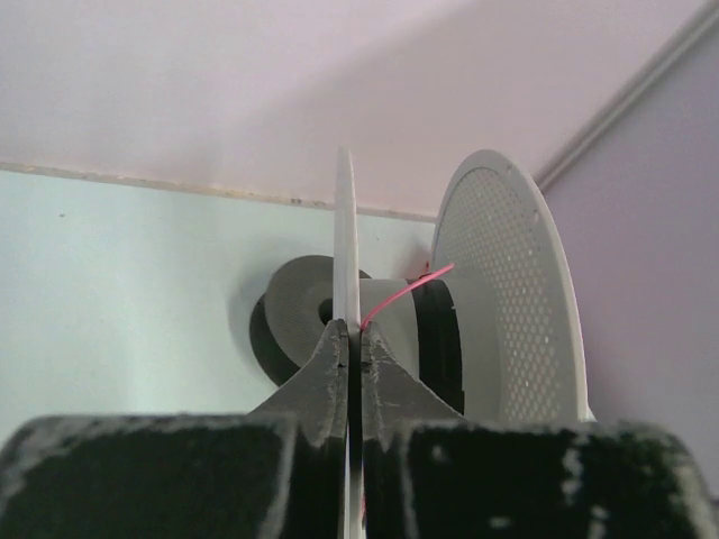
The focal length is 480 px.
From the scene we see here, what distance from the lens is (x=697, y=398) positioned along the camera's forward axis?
796 mm

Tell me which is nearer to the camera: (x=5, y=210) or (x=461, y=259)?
(x=461, y=259)

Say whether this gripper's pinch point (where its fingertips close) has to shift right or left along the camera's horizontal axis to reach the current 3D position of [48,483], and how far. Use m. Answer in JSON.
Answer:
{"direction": "left", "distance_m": 0.020}

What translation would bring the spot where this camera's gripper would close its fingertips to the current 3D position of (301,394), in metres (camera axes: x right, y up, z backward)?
(-0.010, -0.004, 0.061)

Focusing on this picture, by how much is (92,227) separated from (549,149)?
836mm

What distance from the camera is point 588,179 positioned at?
38.49 inches

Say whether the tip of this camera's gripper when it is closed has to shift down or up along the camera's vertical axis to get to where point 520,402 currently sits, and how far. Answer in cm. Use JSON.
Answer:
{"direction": "down", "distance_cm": 2.4}

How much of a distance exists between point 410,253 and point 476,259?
28.12 inches

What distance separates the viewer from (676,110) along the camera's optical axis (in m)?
0.840

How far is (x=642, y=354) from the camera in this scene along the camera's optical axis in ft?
2.869

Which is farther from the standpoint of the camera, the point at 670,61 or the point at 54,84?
the point at 670,61

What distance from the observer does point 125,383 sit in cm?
52.8

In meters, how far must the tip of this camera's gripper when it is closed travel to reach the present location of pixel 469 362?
0.058

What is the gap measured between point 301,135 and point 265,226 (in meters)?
0.153

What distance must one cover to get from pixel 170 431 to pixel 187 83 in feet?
2.194

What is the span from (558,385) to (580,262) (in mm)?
932

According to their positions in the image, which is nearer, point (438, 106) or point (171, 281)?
point (171, 281)

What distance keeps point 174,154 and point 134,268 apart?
7.35 inches

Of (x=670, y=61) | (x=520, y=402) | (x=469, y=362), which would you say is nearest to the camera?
(x=520, y=402)

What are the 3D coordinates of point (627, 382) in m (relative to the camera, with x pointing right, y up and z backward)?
(0.500, -0.211, -0.893)

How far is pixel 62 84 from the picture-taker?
1.873 feet

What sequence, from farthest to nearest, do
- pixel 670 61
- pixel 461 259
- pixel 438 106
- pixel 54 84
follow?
1. pixel 670 61
2. pixel 438 106
3. pixel 54 84
4. pixel 461 259

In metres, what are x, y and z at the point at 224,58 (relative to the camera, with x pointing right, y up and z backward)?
(-0.171, 0.266, -0.608)

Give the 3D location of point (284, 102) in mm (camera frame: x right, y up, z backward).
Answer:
(-106, 237, -687)

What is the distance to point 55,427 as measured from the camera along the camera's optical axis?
0.113 feet

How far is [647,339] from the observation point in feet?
2.848

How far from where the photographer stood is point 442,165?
0.911 m
